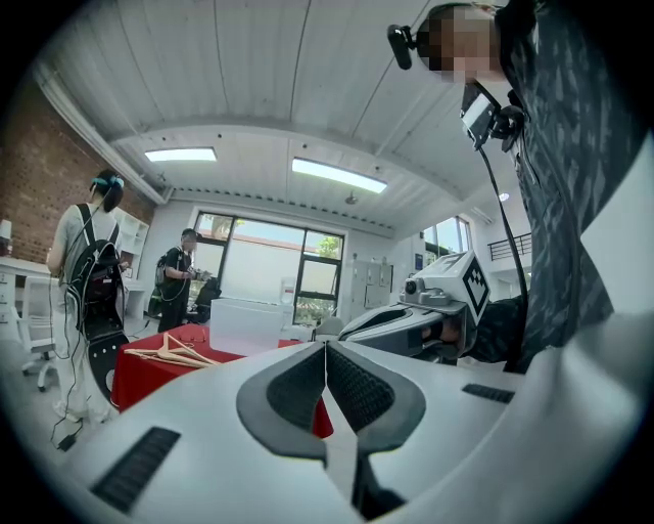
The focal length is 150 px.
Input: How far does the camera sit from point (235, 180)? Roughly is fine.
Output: approx. 2.59 meters
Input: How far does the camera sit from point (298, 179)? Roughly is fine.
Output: approx. 2.56 meters
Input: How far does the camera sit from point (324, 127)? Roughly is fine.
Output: approx. 1.53 meters
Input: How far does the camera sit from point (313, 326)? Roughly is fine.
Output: approx. 3.18 meters
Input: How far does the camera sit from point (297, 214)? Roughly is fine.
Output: approx. 3.43 meters
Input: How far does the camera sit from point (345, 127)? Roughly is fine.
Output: approx. 1.50 meters
